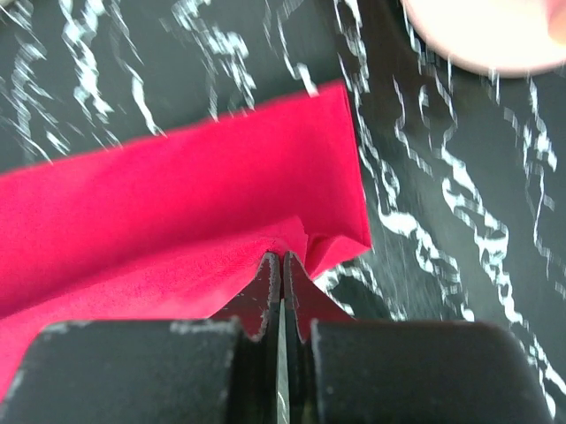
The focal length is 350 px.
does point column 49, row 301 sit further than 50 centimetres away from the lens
nope
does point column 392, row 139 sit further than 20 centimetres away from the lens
yep
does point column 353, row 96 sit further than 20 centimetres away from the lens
yep
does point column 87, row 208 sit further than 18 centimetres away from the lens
yep
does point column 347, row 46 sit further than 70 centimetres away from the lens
nope
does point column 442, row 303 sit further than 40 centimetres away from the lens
nope
